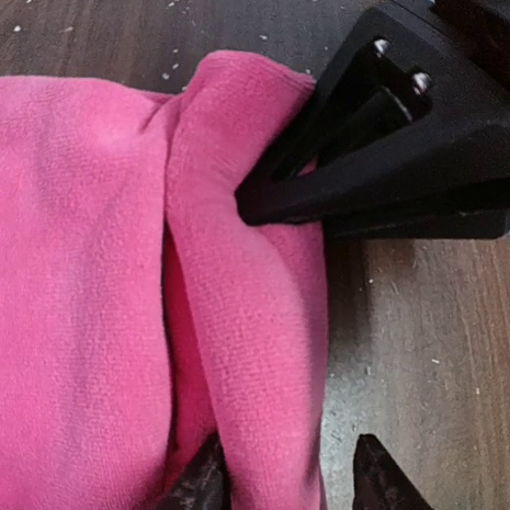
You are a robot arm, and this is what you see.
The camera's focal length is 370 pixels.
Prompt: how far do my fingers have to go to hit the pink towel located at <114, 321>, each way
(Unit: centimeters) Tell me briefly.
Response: The move is 4.3 centimetres to the left, 3.9 centimetres up and 0.5 centimetres forward.

